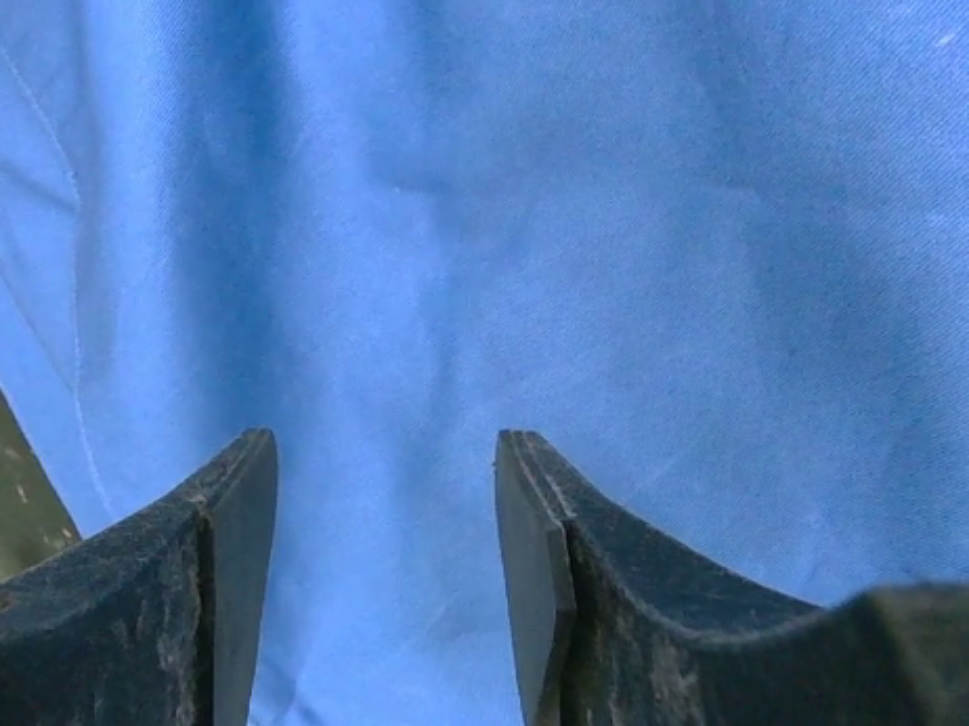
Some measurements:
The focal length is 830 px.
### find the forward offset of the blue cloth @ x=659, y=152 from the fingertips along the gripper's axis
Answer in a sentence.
Moving straight along its axis, the tool tip reaches the level of the blue cloth after 7.0 centimetres.

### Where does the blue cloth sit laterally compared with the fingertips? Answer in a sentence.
The lateral offset of the blue cloth from the gripper fingertips is 6.1 centimetres right.

